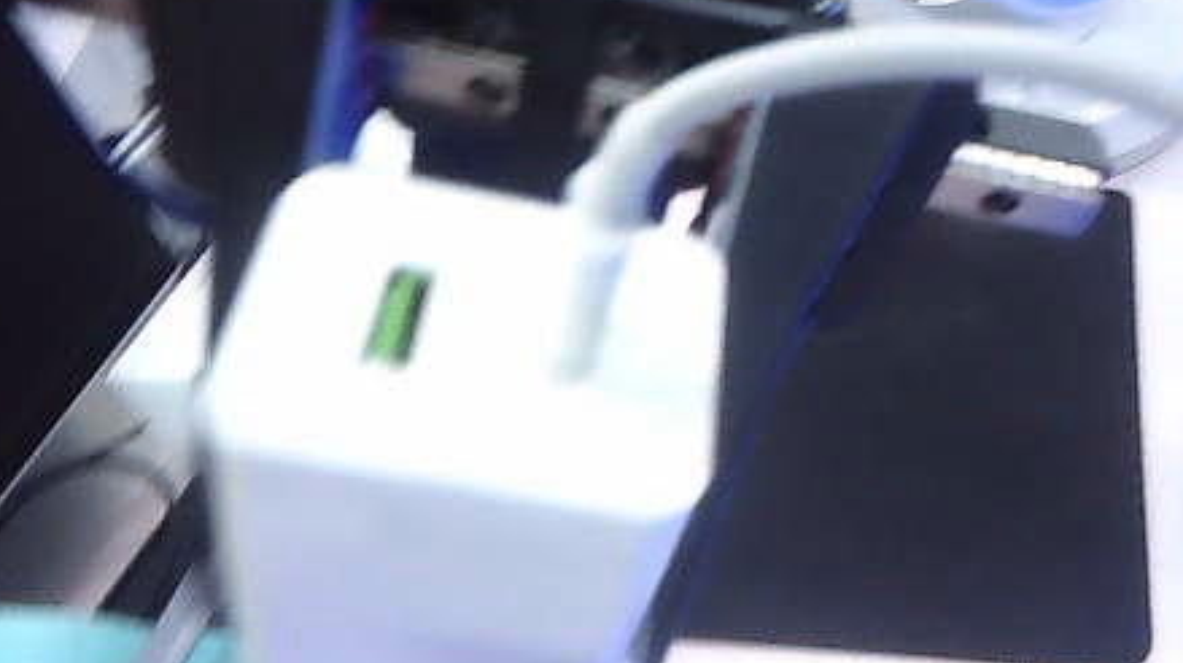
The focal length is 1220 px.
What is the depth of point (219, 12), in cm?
14.8
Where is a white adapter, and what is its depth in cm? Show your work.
Position in the image: (451, 510)
Opposite edges: (207, 424), (682, 523)
Apparent size = √((682 − 207)² + (523 − 424)²) = 485 px
Real size ≈ 4.2 cm
Depth = focal length × real size ÷ apparent size = 1220 × 4.2 ÷ 485 = 10.6 cm
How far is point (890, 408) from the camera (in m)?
0.64
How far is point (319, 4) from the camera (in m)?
0.15
